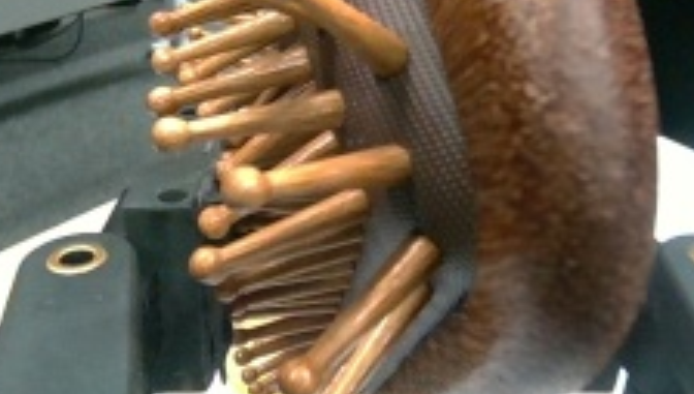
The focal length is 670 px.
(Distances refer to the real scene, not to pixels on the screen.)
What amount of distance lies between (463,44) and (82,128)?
1786mm

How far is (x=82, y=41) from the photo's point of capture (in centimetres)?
206.8

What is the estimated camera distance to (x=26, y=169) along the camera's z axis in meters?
1.559

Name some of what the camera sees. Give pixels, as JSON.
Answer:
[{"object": "close brush", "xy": [463, 100]}]

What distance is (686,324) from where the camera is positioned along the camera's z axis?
0.073 metres

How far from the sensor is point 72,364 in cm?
6.1

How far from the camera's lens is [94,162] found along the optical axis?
1.597 meters

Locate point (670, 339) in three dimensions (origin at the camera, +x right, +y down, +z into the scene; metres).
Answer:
(0.036, 0.016, 0.076)

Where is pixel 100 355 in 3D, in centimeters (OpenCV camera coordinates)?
(-2.3, 1.5, 6.3)

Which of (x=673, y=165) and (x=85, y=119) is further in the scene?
(x=85, y=119)

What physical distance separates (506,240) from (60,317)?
45mm

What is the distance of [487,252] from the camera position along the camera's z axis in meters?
0.066

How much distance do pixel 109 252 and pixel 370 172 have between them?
1.26 inches

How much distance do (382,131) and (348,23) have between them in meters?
0.014

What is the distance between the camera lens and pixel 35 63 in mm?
1951

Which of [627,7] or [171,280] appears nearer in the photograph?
[627,7]

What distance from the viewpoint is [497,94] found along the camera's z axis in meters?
0.062

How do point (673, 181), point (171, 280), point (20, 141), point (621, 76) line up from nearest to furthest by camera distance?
point (621, 76) < point (171, 280) < point (673, 181) < point (20, 141)
